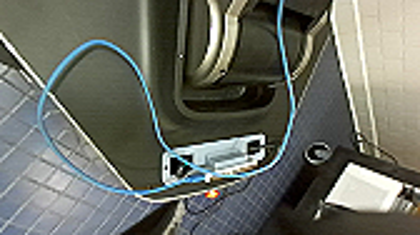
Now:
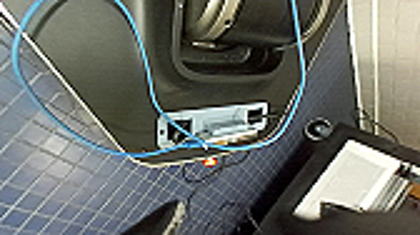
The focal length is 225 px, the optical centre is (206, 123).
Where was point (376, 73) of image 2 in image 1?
[369, 97]
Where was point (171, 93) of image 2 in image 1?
[174, 131]
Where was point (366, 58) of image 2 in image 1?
[357, 83]
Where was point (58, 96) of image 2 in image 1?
[65, 133]
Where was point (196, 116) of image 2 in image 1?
[198, 150]
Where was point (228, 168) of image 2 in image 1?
[231, 196]
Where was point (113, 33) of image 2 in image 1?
[122, 82]
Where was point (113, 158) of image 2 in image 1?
[118, 194]
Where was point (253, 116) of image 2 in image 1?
[253, 146]
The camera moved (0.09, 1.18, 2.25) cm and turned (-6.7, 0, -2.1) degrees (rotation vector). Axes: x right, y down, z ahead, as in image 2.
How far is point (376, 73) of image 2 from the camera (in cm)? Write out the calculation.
Match in image 1: (369, 97)
Lens distortion: small
Corrected for the turn = (369, 97) rotated by (6.7, 0, 2.1) degrees = (373, 76)
Shift in x = 373 - 376 = -3 px, too small to triangulate
Estimated depth ≈ 125.3 cm
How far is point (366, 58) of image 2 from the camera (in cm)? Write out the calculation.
Match in image 1: (357, 83)
Lens distortion: small
Corrected for the turn = (357, 83) rotated by (6.7, 0, 2.1) degrees = (363, 61)
Shift in x = 363 - 366 = -3 px, too small to triangulate
Estimated depth ≈ 121.8 cm
